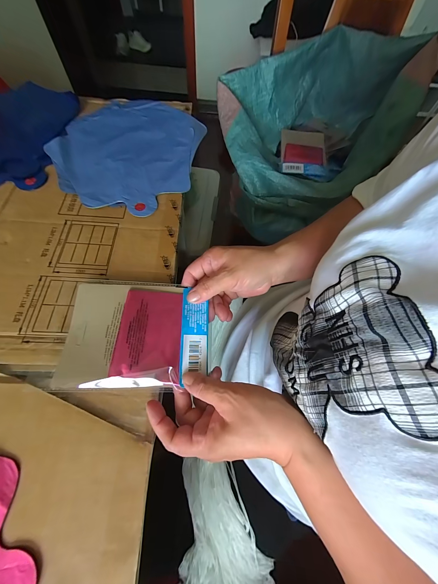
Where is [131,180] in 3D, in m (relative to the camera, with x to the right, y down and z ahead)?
(-0.137, -0.176, 0.362)

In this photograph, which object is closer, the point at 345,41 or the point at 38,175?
the point at 38,175

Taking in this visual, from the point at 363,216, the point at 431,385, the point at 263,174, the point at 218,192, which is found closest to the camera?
the point at 431,385

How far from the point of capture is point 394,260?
0.16 m

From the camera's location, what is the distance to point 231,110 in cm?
55.1

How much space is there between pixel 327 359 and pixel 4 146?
58.6 cm

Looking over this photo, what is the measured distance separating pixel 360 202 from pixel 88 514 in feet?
1.39

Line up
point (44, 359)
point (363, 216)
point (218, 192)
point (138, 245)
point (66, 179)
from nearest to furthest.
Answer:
point (363, 216) < point (44, 359) < point (138, 245) < point (66, 179) < point (218, 192)

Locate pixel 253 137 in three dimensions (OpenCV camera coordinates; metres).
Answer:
(0.084, -0.372, 0.553)

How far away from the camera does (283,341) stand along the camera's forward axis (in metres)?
0.26

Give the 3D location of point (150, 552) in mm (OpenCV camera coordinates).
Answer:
(-168, 636, 563)

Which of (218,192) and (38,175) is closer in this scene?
(38,175)

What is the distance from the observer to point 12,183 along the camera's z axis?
1.135 ft

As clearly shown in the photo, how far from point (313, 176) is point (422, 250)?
504 mm

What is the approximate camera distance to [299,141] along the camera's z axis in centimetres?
62.5

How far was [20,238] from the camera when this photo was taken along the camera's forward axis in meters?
0.30

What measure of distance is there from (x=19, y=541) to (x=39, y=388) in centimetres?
11.4

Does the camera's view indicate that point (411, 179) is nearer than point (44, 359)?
Yes

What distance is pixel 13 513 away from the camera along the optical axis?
19.0cm

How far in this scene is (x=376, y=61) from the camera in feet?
1.82

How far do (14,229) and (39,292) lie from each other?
0.11m

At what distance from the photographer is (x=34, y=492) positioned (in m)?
0.20

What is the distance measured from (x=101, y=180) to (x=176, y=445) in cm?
37.2
